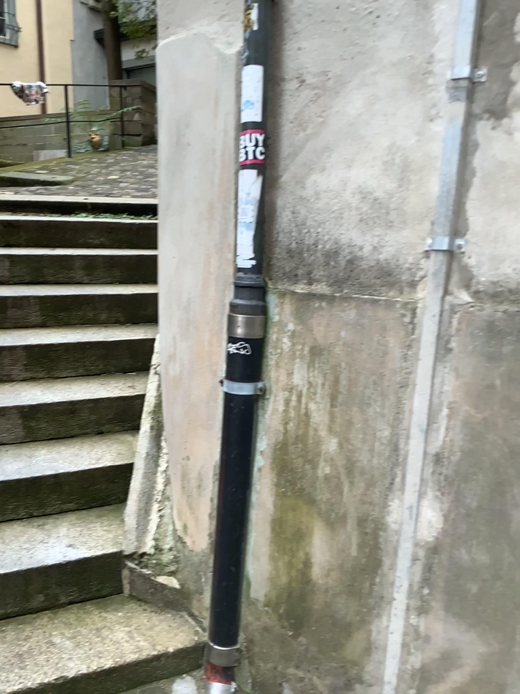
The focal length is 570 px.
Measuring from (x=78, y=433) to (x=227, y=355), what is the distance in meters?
1.14

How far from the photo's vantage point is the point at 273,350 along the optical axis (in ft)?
5.57

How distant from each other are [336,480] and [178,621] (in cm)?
83

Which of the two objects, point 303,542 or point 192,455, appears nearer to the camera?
point 303,542

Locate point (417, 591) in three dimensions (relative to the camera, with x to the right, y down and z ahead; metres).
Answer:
(0.41, 0.64, 1.47)

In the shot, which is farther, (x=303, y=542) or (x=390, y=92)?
(x=303, y=542)

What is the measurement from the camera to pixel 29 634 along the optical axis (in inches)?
74.3

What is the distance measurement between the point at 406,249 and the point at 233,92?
679 millimetres

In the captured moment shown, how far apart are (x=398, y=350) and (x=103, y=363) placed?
1.80 m

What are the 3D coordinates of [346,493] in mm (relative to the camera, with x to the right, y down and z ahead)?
(241, 422, 1576)

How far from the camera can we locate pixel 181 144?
6.21ft

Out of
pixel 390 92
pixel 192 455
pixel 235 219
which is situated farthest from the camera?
pixel 192 455

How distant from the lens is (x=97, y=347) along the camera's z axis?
9.60 ft

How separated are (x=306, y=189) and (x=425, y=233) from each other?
387 millimetres

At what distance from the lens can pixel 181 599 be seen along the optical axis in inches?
77.4

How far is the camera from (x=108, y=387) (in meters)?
2.66

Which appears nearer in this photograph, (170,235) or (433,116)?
(433,116)

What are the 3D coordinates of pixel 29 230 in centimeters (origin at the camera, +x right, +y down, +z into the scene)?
(-141, -67, 354)

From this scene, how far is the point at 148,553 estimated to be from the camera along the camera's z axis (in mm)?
2074

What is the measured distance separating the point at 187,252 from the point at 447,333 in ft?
2.95

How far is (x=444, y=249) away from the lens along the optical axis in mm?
1407

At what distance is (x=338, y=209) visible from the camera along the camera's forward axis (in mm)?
1589

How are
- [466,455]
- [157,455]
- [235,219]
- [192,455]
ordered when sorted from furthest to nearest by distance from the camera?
[157,455] → [192,455] → [235,219] → [466,455]
